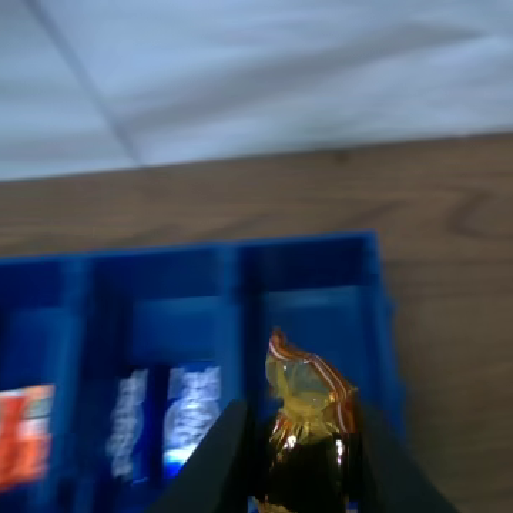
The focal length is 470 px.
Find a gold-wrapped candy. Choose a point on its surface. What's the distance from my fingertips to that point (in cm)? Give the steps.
Where the fingertips would meet: at (313, 404), depth ≈ 9.9 cm
Gold-wrapped candy: at (304, 483), depth ≈ 7.6 cm
Forward = object depth - fingertip depth = 7.6 - 9.9 = -2.3 cm
Right of the fingertips ≈ -0.2 cm
Down from the fingertips ≈ 0.6 cm
Total distance = sqrt(forward^2 + right^2 + down^2) = sqrt((-2.3)^2 + (-0.2)^2 + 0.6^2) = 2.4 cm
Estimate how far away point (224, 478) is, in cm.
6.3
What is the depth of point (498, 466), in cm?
32.2
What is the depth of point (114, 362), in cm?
32.9
